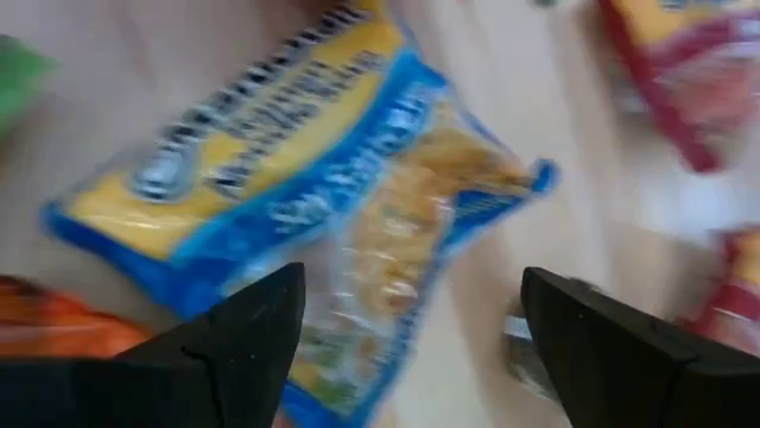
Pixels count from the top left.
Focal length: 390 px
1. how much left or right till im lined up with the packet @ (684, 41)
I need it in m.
right 0.150 meters
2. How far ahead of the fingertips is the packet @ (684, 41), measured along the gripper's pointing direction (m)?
roughly 0.127 meters
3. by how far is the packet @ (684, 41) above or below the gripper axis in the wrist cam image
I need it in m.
up 0.071 meters
